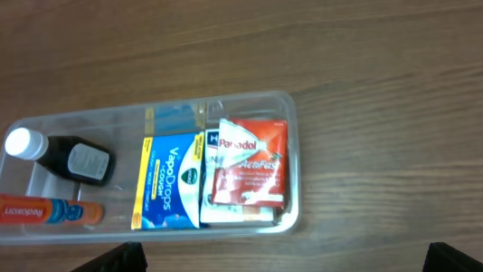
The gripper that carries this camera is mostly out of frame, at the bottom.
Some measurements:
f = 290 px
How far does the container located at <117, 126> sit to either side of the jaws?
19.6 centimeters to the left
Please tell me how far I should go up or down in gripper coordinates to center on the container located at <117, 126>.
4.6 centimeters down
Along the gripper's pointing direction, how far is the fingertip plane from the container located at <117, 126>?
25.4 centimeters
